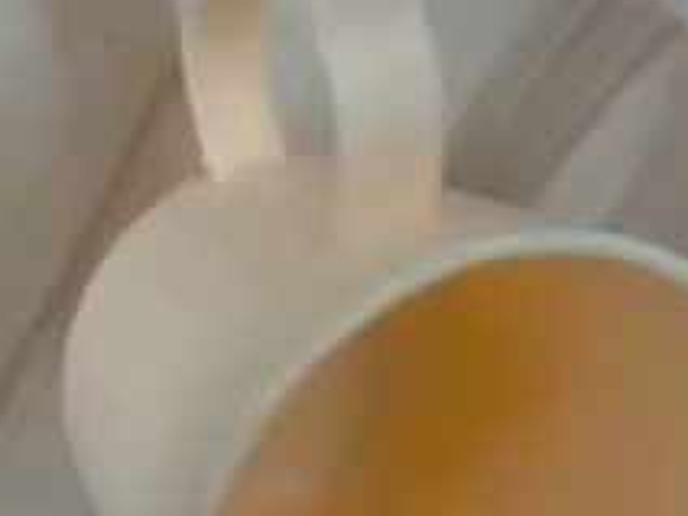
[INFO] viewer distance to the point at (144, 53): 7.4 inches
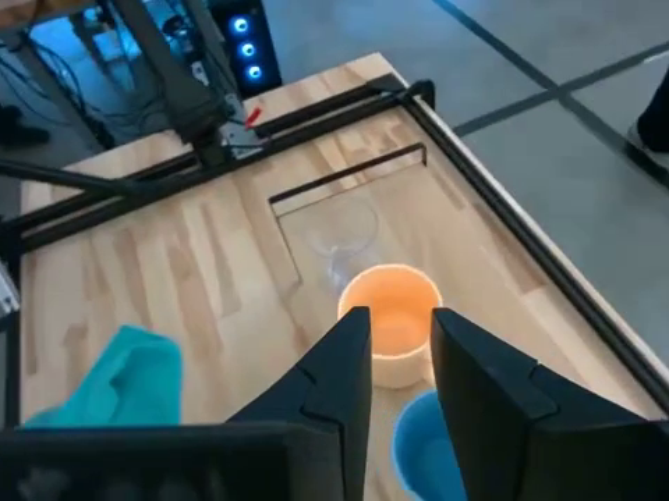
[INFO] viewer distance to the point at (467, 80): 88.6 inches
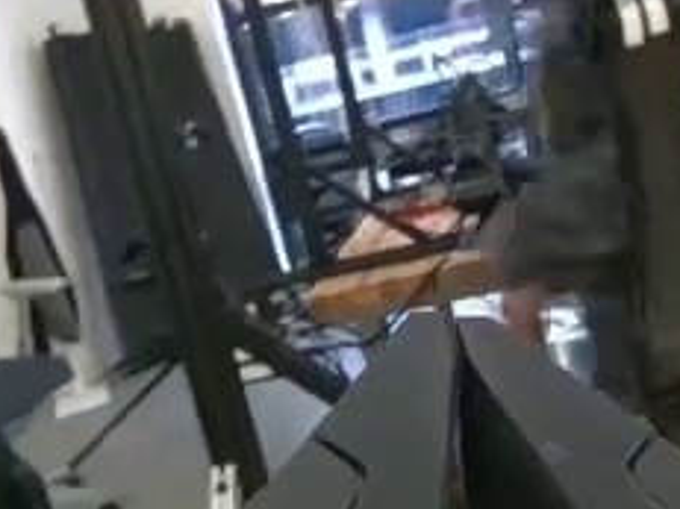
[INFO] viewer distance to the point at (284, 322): 77.4 inches
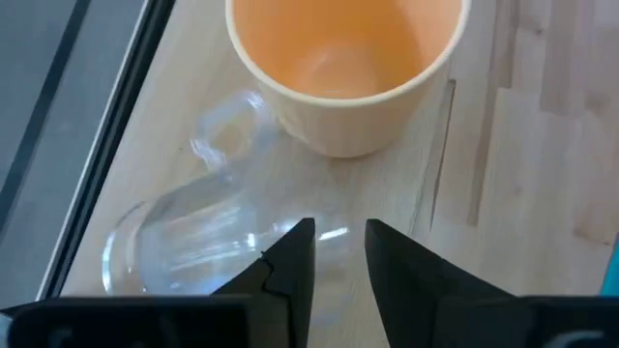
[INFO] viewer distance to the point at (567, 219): 12.0 inches
